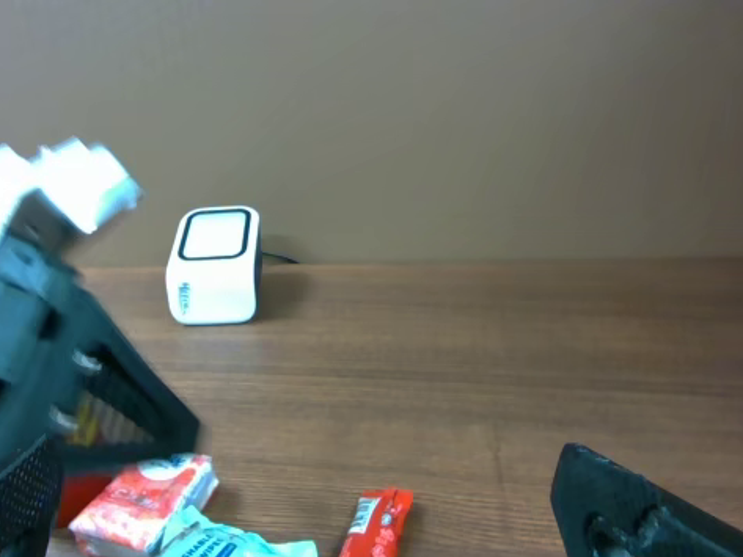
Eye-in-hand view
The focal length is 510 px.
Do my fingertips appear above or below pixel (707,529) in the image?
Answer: The fingertips appear above pixel (707,529) in the image.
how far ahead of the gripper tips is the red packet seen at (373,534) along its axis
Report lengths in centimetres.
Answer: Measured along the approach axis, the fingertips are short of the red packet seen at (373,534) by 12.0 centimetres.
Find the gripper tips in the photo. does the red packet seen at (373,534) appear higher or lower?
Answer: The red packet seen at (373,534) is lower in the photo.
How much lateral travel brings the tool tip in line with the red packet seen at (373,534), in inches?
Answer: The lateral shift required before the jaws line up with the red packet seen at (373,534) is 1.3 inches right.
